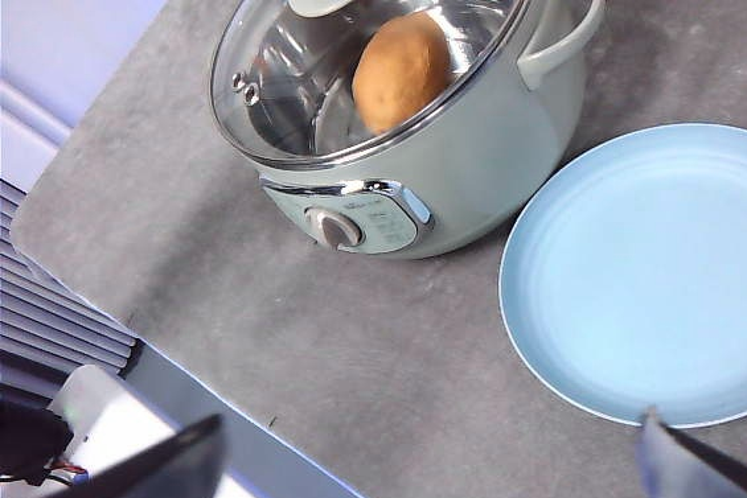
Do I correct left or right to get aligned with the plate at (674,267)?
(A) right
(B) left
(A) right
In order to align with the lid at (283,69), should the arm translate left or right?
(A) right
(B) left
(B) left
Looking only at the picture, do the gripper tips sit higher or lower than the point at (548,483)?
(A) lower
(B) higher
(B) higher
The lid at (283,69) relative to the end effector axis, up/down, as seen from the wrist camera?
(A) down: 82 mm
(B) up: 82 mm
(B) up: 82 mm
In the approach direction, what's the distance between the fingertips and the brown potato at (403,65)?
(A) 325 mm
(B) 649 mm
(A) 325 mm
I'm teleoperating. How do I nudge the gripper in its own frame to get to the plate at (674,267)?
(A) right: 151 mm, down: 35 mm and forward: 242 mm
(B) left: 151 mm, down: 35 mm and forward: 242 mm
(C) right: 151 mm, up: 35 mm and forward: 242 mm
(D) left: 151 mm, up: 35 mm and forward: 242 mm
(A) right: 151 mm, down: 35 mm and forward: 242 mm
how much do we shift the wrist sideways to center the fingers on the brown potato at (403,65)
Left: 19 mm.
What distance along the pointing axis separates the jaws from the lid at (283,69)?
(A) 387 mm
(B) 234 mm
(A) 387 mm
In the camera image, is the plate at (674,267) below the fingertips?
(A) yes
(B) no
(B) no
